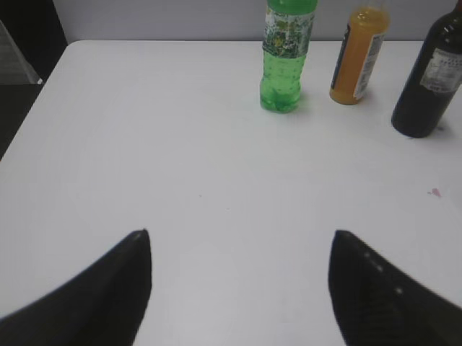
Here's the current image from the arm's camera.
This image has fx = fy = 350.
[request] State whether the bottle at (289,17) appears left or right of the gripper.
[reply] Compared with the jaws, the bottle at (289,17) is off to the right.
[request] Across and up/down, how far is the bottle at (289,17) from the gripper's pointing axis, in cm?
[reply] The sideways and vertical offset from the gripper's axis to the bottle at (289,17) is 6.5 centimetres to the right and 8.6 centimetres up.
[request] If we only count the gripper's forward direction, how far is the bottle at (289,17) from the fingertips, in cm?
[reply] The gripper's remaining advance to be level with the bottle at (289,17) is 36.4 centimetres.
